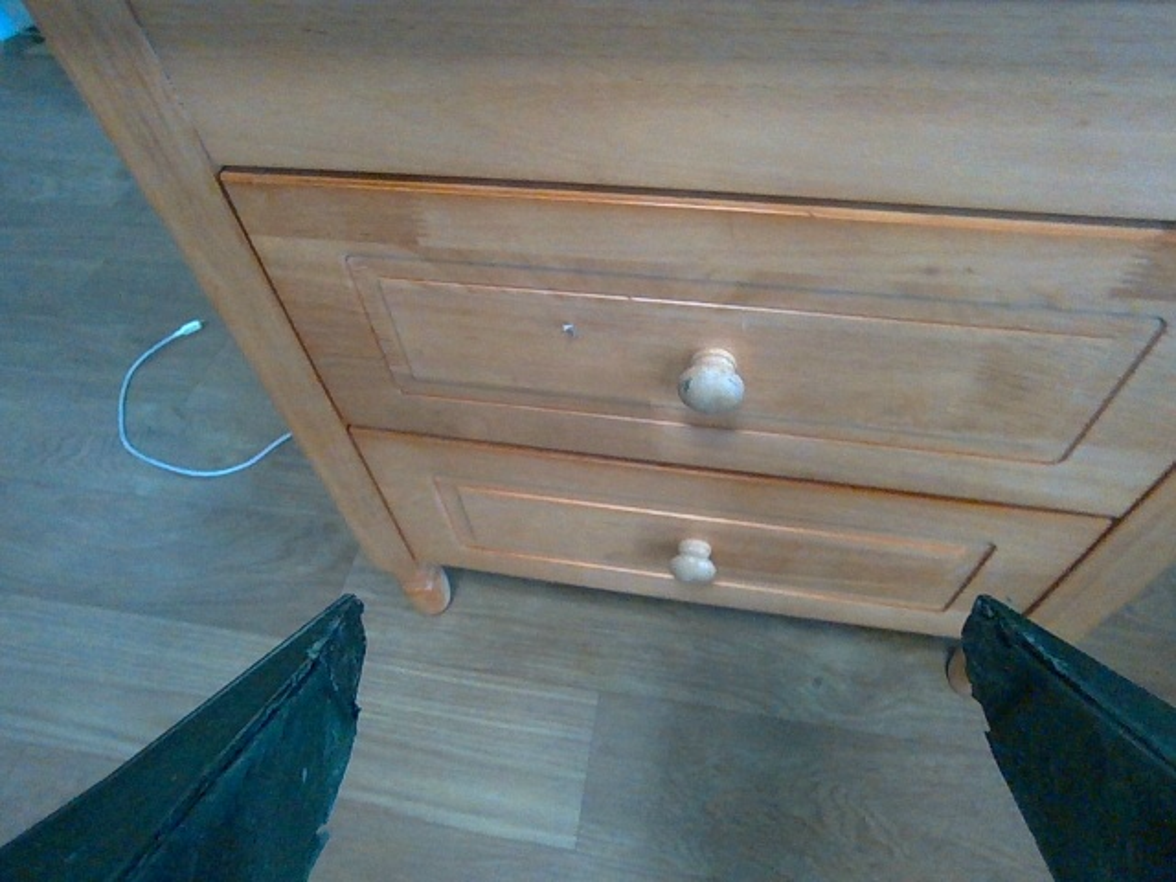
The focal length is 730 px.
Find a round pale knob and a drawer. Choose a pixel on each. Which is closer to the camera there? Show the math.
Round pale knob: pixel (708, 384), depth ≈ 27.4 cm
Drawer: pixel (798, 550), depth ≈ 39.1 cm
Depths: 27.4 < 39.1
Answer: round pale knob
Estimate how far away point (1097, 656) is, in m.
0.53
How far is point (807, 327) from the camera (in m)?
0.27
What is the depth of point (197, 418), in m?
0.75
